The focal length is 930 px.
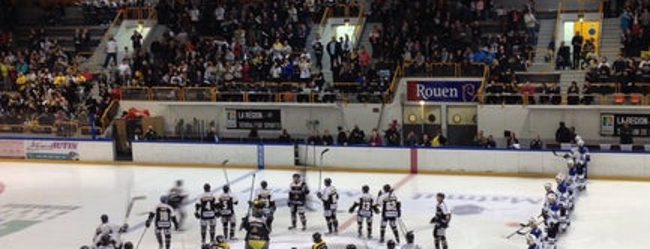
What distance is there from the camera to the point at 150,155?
101 feet

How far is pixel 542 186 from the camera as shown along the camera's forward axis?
2520 cm

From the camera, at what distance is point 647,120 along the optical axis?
2763cm

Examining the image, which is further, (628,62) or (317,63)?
(317,63)

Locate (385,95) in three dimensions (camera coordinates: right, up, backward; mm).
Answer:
(2005, 976, -31061)

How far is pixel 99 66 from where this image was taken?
3816cm

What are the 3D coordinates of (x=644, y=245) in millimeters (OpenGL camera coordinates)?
(6509, -2465, -18609)

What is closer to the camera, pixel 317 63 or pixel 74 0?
pixel 317 63

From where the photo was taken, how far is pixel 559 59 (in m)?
30.8

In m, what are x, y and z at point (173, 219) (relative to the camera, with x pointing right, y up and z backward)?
(-3.26, -2.06, -20.43)

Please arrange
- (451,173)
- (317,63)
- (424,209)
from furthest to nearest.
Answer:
(317,63) → (451,173) → (424,209)

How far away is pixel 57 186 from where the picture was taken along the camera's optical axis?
27.5 m

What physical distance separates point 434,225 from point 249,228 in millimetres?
4192

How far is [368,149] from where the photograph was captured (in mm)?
28228

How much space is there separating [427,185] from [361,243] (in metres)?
6.29

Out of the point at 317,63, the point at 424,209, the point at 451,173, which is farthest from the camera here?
the point at 317,63

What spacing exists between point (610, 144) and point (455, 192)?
622 cm

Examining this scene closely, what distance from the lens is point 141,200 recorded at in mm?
25135

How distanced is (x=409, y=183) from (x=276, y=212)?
178 inches

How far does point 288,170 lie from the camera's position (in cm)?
2909

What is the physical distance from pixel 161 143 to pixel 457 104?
31.7ft

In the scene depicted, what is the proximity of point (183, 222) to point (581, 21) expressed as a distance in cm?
1811

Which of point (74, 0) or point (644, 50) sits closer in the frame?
point (644, 50)
